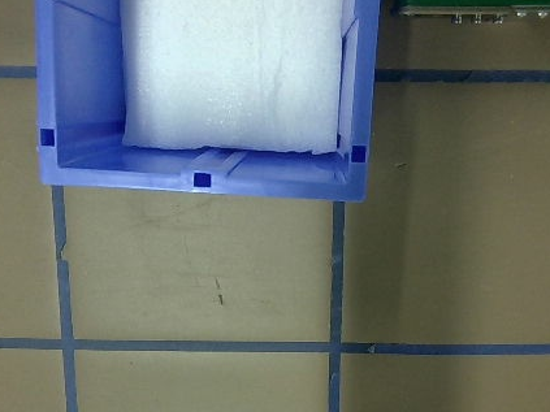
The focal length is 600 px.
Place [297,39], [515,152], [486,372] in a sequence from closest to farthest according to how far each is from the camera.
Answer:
[297,39]
[515,152]
[486,372]

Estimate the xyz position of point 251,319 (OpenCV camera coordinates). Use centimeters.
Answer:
(-2.1, 10.1, 53.7)

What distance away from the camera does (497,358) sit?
53.4 cm

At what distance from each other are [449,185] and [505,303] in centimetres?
11.9

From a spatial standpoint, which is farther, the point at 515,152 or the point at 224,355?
the point at 224,355

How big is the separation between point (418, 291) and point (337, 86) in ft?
0.640

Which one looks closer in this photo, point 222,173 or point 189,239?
point 222,173

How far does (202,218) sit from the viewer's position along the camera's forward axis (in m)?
0.523

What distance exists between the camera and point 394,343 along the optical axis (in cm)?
53.5

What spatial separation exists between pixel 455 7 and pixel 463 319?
267mm

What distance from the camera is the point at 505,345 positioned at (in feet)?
1.743

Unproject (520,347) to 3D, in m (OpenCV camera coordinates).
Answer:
(0.221, 0.128, 0.531)

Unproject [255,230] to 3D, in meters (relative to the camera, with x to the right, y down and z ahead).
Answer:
(-0.017, 0.022, 0.522)

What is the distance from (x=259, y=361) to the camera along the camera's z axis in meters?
0.544

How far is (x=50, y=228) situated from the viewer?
0.530 meters

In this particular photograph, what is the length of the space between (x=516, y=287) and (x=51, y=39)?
0.415m

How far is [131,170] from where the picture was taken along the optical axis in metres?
0.384

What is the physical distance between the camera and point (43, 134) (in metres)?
0.375

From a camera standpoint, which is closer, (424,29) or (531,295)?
(424,29)

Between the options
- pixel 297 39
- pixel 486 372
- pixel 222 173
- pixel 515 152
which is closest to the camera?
pixel 222 173

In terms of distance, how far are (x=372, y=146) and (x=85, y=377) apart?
13.11 inches

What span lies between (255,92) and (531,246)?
10.65 inches

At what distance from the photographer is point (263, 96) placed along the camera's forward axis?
468 mm
